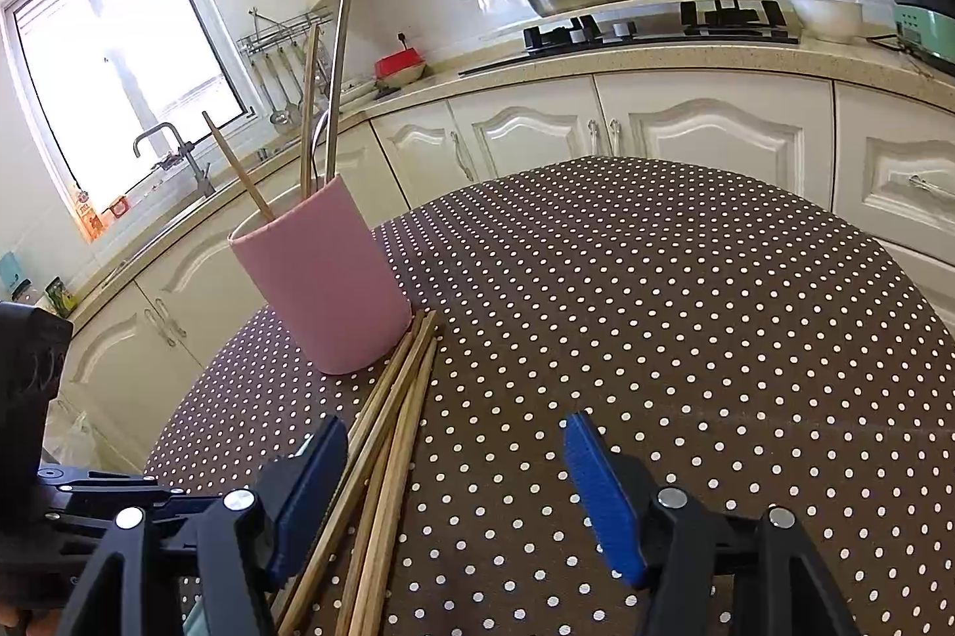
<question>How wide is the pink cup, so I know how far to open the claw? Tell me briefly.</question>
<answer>About 7.4 cm.</answer>
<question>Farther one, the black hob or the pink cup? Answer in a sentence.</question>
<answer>The black hob is deeper.</answer>
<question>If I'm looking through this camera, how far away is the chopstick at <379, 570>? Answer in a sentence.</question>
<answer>It's roughly 13.4 cm from the lens.</answer>
